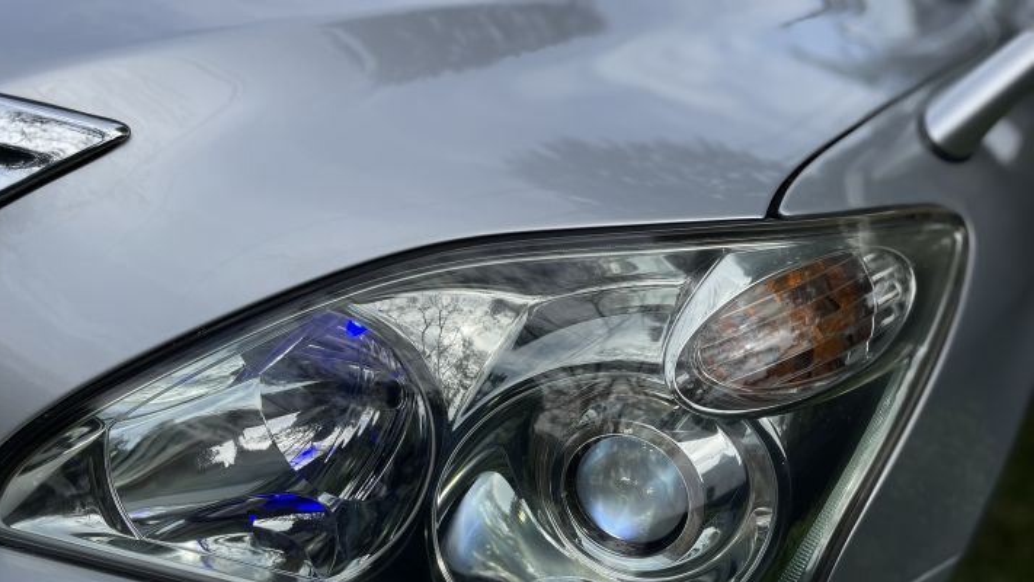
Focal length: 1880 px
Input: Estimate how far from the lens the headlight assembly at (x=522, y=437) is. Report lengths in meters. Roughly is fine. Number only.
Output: 1.02
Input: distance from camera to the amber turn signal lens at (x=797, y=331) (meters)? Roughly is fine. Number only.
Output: 1.01
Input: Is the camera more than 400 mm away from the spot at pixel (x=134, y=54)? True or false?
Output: true
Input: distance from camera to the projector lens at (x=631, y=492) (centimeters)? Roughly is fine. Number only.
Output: 102
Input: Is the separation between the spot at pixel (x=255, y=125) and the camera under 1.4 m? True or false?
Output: true
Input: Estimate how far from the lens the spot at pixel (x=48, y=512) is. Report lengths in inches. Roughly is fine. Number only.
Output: 39
